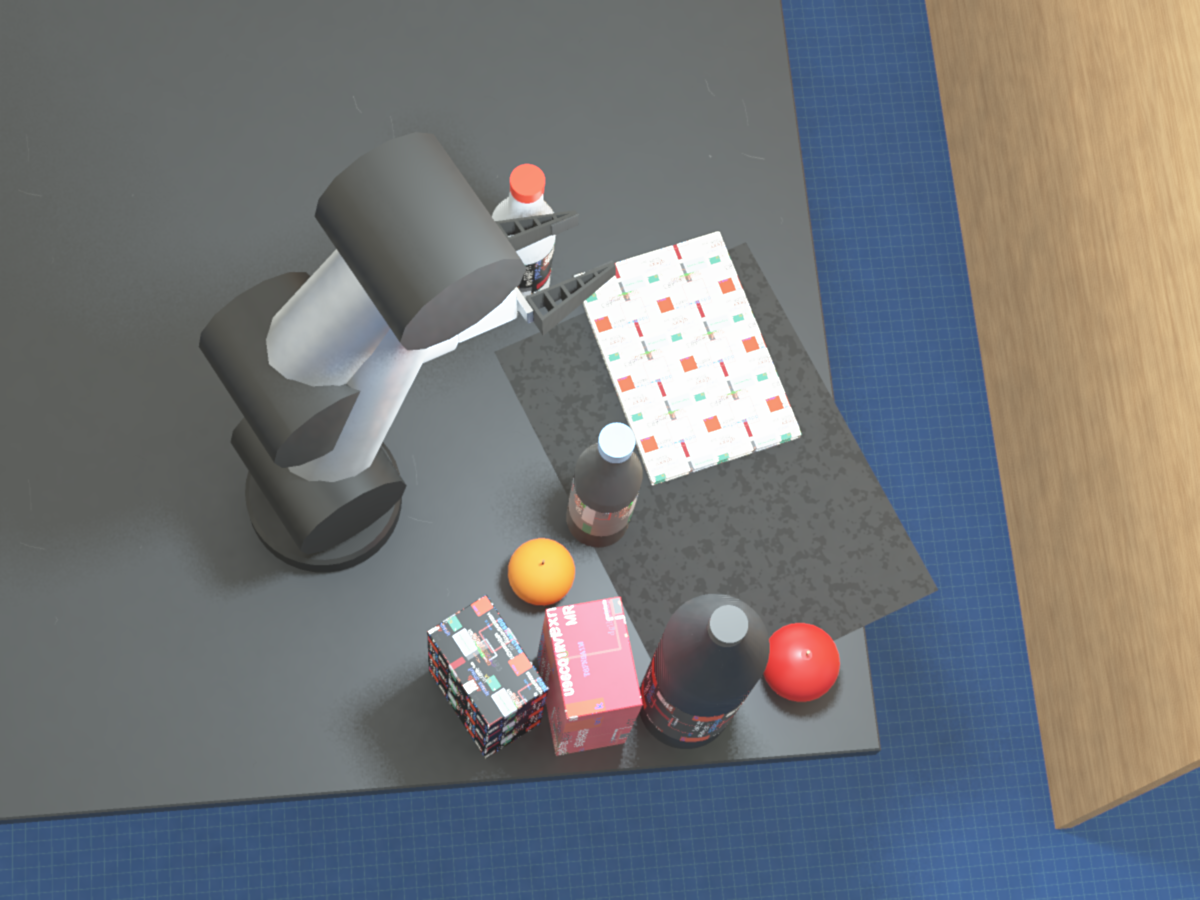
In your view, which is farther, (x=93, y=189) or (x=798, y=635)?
(x=93, y=189)

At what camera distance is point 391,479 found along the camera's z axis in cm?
179.5

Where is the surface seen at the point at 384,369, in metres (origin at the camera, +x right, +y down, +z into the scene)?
(-0.168, -0.063, 1.604)

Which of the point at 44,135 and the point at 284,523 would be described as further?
the point at 44,135

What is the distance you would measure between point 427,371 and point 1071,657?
933mm

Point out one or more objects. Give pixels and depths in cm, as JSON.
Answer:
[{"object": "bottle", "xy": [703, 670], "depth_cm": 164.4}]

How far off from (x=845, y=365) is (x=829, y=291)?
0.108m

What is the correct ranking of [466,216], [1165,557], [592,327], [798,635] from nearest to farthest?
1. [466,216]
2. [798,635]
3. [592,327]
4. [1165,557]

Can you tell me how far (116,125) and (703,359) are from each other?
0.626 metres

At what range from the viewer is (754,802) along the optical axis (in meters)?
2.553

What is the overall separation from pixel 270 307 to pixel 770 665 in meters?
0.564

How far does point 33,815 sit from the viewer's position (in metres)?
1.825

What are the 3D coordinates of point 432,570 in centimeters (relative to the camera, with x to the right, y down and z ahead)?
(-15.6, 11.2, 192.0)

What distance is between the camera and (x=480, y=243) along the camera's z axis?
147.5cm

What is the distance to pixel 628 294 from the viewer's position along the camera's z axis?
2010mm

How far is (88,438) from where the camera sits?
1936 millimetres

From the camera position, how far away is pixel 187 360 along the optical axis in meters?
1.968

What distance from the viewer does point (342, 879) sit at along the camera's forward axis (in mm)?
2488
